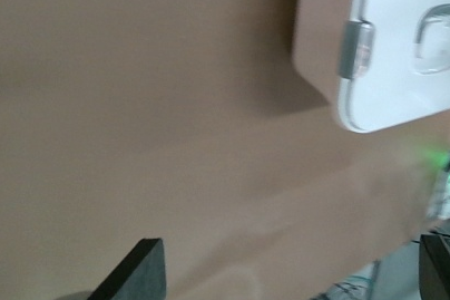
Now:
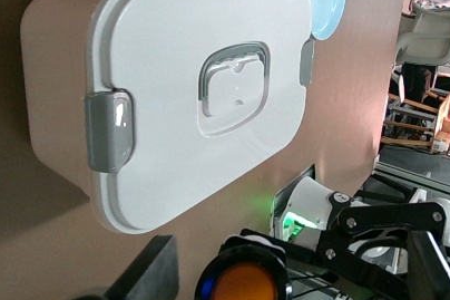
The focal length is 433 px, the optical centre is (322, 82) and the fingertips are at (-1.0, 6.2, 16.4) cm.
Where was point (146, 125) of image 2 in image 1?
[378, 52]
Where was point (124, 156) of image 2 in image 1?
[361, 71]
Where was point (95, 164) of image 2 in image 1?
[341, 71]
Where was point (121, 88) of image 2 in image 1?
[369, 22]
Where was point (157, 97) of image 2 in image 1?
[389, 34]
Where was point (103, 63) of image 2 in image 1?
[361, 1]
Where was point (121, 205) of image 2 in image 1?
[352, 106]
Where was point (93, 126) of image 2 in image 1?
[345, 44]
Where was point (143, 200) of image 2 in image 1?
[365, 107]
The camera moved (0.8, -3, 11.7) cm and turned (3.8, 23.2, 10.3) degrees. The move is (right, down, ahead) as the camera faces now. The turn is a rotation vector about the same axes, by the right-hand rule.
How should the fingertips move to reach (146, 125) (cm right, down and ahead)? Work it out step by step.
In image 1: (378, 52)
Lens distortion: small
Corrected for the turn = (378, 52) rotated by (-3.8, -23.2, -10.3) degrees = (196, 87)
Disparity in x = 196 − 146 = 50 px
Pixels from centre = 196 − 322 = -126 px
Depth = (focal length × move right − pixels from centre × move ahead) / disparity = (433 × 0.8 − (-126) × 11.7) / 50 = (346.4 − (-1474.2)) / 50 = 1820.6 / 50 = 36.4 cm
Right of the camera = (x − centre x) × depth / focal length = (146 − 322) × 36.4 / 433 = -14.8 cm
Down from the camera = (y − centre y) × depth / focal length = (125 − 82) × 36.4 / 433 = 3.6 cm
From the fingertips = (right, down, depth) − fingertips = (-14.8, 3.6, 36.4) − (-1.0, 6.2, 16.4) = (-13.8, -2.6, 20.0) cm
Would closing now pinch that exact spot? no
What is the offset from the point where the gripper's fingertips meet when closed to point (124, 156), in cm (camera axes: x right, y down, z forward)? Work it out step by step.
In image 1: (361, 71)
Lens distortion: small
Corrected for the turn = (361, 71) rotated by (-3.8, -23.2, -10.3) degrees = (182, 109)
Disparity in x = 182 − 124 = 58 px
Pixels from centre = 182 − 322 = -140 px
Depth = (focal length × move right − pixels from centre × move ahead) / disparity = (433 × 0.8 − (-140) × 11.7) / 58 = (346.4 − (-1638)) / 58 = 1984.4 / 58 = 34.2 cm
Right of the camera = (x − centre x) × depth / focal length = (124 − 322) × 34.2 / 433 = -15.6 cm
Down from the camera = (y − centre y) × depth / focal length = (156 − 82) × 34.2 / 433 = 5.8 cm
From the fingertips = (right, down, depth) − fingertips = (-15.6, 5.8, 34.2) − (-1.0, 6.2, 16.4) = (-14.6, -0.4, 17.8) cm
Would closing now pinch that exact spot? no
